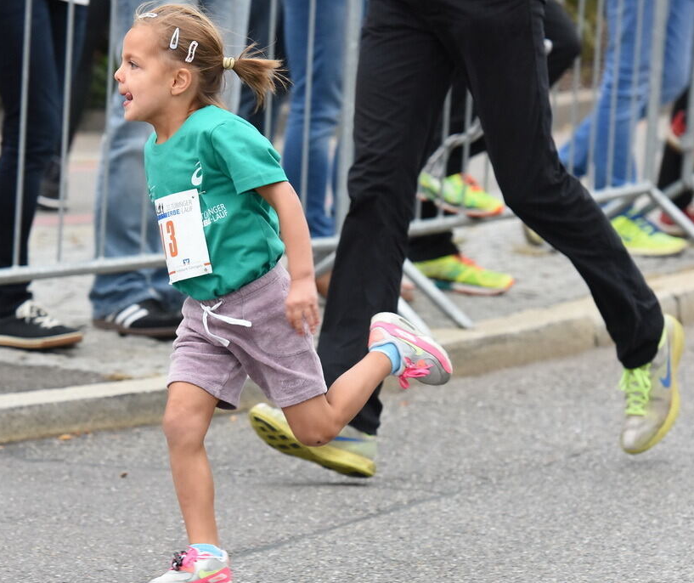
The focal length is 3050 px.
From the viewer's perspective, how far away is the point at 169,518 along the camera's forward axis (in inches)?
279

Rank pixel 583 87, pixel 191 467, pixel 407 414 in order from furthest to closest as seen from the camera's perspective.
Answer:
pixel 583 87
pixel 407 414
pixel 191 467

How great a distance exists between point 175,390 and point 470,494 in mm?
1596

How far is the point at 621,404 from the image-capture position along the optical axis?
9.39 metres

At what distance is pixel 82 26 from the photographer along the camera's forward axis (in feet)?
33.6

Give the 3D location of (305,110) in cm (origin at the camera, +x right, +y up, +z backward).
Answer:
(-15, 64, -1079)

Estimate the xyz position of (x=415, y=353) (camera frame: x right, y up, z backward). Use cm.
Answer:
(16, -14, -690)

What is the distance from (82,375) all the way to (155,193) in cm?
314

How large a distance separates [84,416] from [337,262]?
3.75ft

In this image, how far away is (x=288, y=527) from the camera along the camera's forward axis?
22.9 ft

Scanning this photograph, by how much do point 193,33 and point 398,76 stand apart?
174 cm

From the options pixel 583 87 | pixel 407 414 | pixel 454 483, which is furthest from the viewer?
pixel 583 87

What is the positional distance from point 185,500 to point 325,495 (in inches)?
60.0

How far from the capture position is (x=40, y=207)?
13988 mm

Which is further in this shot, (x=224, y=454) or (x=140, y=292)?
(x=140, y=292)

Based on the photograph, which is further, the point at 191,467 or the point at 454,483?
the point at 454,483

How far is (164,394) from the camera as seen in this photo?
29.2 ft

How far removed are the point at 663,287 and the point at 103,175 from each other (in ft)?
9.18

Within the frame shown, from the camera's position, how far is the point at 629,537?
6.79 meters

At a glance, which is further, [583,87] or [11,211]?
[583,87]

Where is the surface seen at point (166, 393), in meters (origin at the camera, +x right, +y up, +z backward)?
(-0.53, -0.30, -8.88)

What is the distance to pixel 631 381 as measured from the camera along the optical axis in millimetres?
8159

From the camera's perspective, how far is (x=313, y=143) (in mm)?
11010
